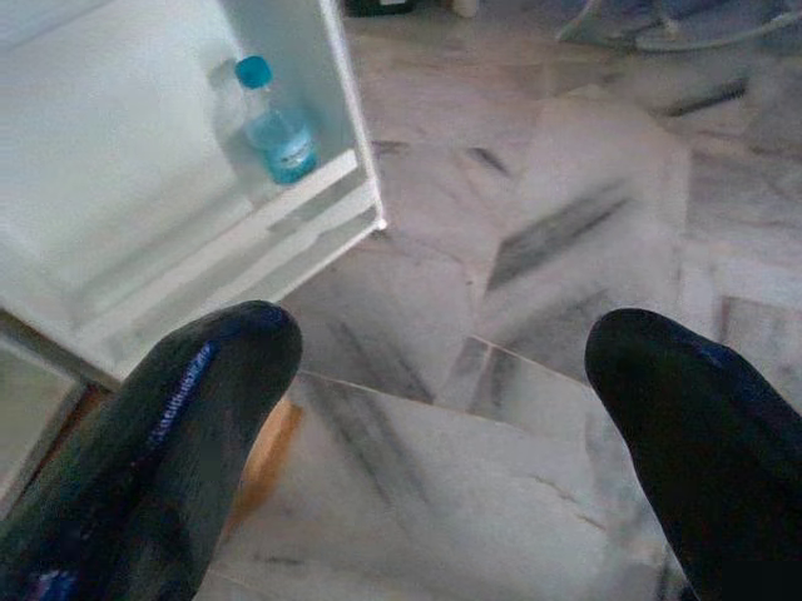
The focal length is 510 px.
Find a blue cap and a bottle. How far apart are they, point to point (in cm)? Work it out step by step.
Blue cap: pixel (255, 74), depth ≈ 48.0 cm
Bottle: pixel (277, 130), depth ≈ 52.3 cm
Offset across the image ≈ 4.1 cm
Depth offset = 52.3 − 48.0 = 4.3 cm
Total distance = √(offset across the image² + depth offset²) = √(4.1² + 4.3²) = 5.9 cm
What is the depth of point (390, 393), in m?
0.856
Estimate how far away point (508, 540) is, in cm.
72.2
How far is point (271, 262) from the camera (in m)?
0.583
